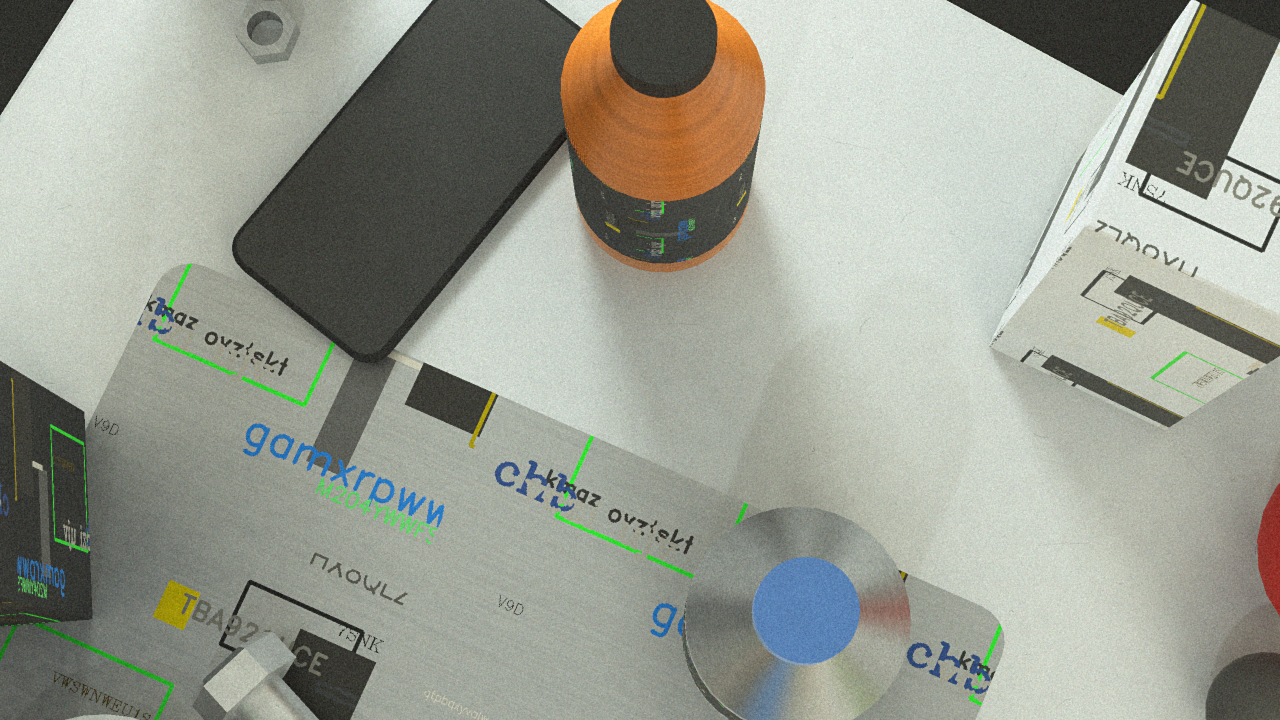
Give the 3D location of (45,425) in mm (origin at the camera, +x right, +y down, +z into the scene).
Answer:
(-192, 21, 748)

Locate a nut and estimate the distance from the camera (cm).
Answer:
(258,16), 82.1 cm

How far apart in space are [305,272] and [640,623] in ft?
0.549

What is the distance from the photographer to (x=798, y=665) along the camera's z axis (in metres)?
0.669

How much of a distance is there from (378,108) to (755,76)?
0.177 meters

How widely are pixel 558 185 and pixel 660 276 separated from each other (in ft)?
0.159

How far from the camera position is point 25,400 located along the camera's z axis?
72.6cm

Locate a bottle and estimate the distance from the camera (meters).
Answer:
(795, 618), 0.654 meters

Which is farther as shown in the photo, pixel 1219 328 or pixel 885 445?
pixel 885 445

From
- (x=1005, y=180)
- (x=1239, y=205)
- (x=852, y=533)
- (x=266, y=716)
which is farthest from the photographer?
(x=1005, y=180)

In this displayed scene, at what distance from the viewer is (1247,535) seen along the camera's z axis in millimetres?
794

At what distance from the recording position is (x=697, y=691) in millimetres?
786

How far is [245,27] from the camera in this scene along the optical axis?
2.679ft

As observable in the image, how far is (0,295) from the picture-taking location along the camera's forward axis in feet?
2.662

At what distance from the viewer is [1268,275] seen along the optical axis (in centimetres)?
62.0

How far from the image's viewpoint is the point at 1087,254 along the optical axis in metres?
0.647

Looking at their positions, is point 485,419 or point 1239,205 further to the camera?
point 485,419

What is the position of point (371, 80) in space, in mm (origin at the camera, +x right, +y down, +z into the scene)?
(-94, -98, 815)

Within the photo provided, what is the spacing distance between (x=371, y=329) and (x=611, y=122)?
16.1cm
